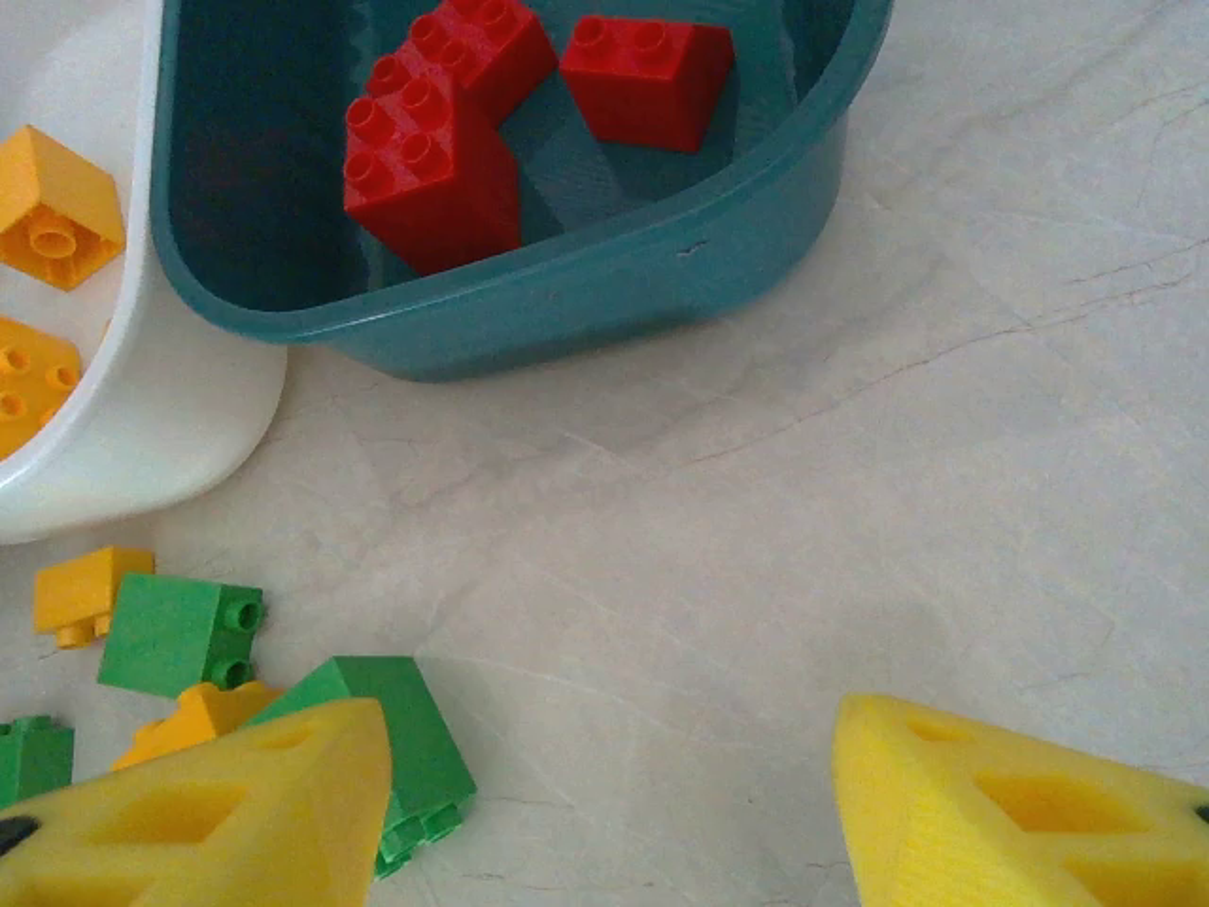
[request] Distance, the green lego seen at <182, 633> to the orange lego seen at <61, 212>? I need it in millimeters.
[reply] 152mm
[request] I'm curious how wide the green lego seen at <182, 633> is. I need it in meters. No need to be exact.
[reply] 0.04m
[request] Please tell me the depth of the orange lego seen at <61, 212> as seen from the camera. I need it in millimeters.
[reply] 245mm
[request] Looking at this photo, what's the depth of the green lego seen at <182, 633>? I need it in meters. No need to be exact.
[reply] 0.20m
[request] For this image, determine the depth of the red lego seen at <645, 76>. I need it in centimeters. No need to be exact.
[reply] 18cm
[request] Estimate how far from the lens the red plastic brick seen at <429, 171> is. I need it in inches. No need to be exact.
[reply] 7in
